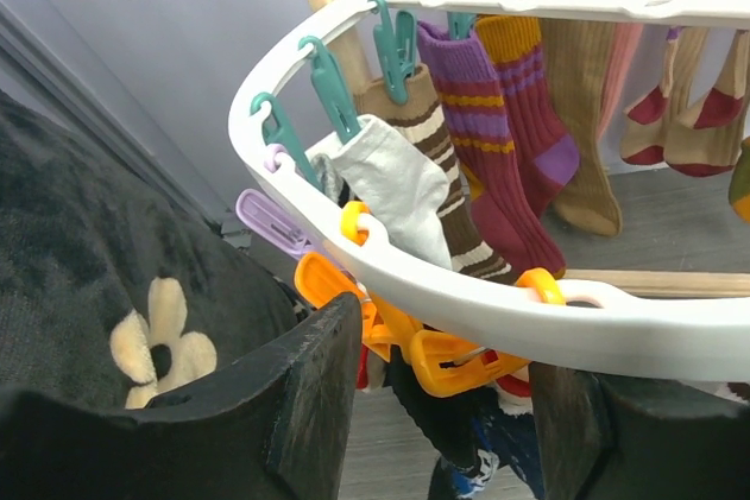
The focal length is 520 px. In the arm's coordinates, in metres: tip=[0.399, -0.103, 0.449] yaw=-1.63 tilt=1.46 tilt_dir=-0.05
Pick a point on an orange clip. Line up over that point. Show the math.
Orange clip: at (445, 377)
Going straight down, the gripper lands at: (504, 498)
Error right in the picture ≈ 0.001 m
Error up in the picture ≈ -0.022 m, after correcting for the viewing angle (in raw pixels, the point is above the landing spot)
Picture right, in the arm's axes = (cos(yaw), sin(yaw)) = (cos(-1.63), sin(-1.63)) = (-0.059, -0.998)
Picture up, in the arm's axes = (-sin(yaw), cos(yaw)) = (0.998, -0.059)
Move = error right × picture right + error up × picture up = 0.001 × (-0.059, -0.998) + (-0.022) × (0.998, -0.059) = (-0.022, 0.000) m
New position = tip + move = (0.399, -0.103) + (-0.022, 0.000) = (0.377, -0.103) m
Distance to move = √((-0.022)² + 0.000²) = 0.022 m
Lined up to begin with (within 0.02 m)? 0.022 ≥ 0.02, so no
